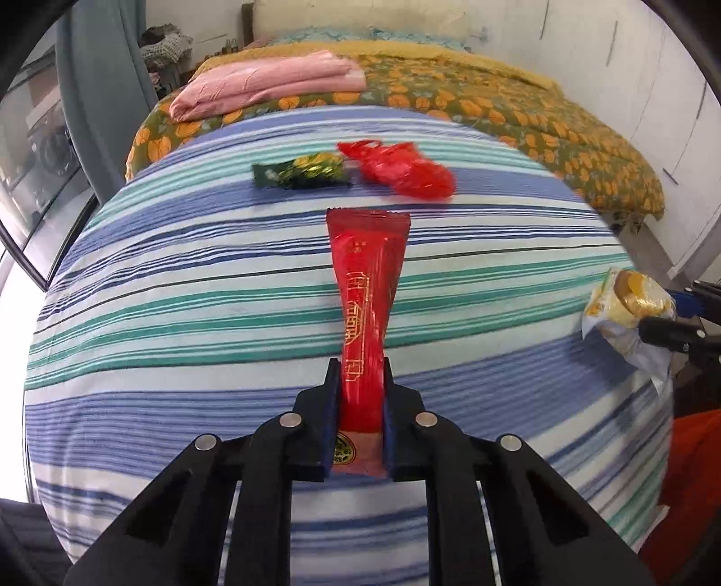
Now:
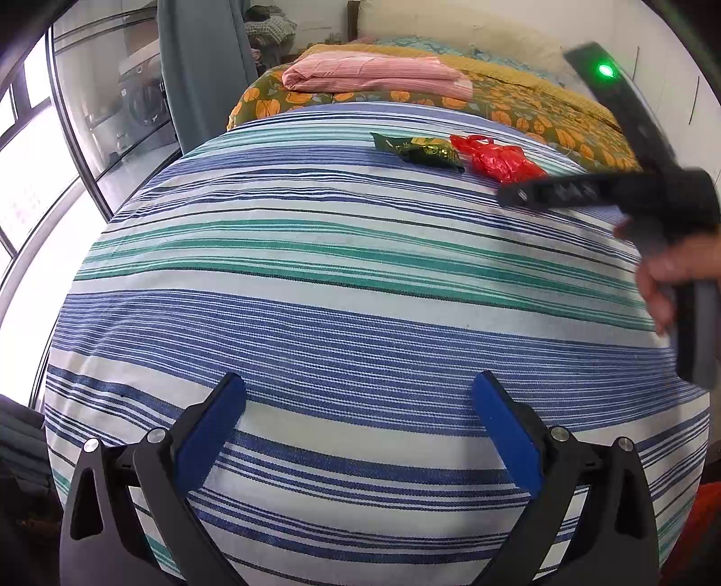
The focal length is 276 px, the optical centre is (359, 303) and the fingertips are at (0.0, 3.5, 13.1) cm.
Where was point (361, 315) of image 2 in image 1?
[263, 391]
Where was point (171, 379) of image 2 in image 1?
[133, 480]
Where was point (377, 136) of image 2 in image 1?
[257, 168]
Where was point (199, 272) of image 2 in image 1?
[120, 372]
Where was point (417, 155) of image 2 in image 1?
[300, 181]
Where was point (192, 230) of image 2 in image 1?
[105, 323]
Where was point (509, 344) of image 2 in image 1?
[425, 381]
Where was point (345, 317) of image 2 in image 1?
[251, 395]
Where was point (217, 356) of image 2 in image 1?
[159, 453]
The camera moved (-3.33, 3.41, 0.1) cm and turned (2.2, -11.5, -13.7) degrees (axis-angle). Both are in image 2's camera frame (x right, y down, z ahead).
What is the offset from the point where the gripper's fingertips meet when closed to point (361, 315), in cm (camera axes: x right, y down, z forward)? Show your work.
Same point in image 1: (263, 391)
Lens distortion: too large to triangulate
Depth by eye ≈ 13.5 cm
Right of the camera = (x − centre x) × depth / focal length = (361 − 359) × 13.5 / 276 = 0.1 cm
Down from the camera = (y − centre y) × depth / focal length = (315 − 303) × 13.5 / 276 = 0.6 cm
Offset = (right, down, depth) − fingertips = (0.1, 0.6, 13.5) − (0.0, 3.5, 13.1) = (0.1, -2.9, 0.4) cm
Between the fingers? no
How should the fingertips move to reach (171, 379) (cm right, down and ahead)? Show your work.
Same point in image 1: (133, 480)
Lens distortion: too large to triangulate
Depth by eye ≈ 11.1 cm
Right of the camera ≈ -9.4 cm
Down from the camera ≈ 3.8 cm
Offset = (right, down, depth) − fingertips = (-9.4, 3.8, 11.1) − (0.0, 3.5, 13.1) = (-9.4, 0.3, -2.0) cm
Between the fingers? no
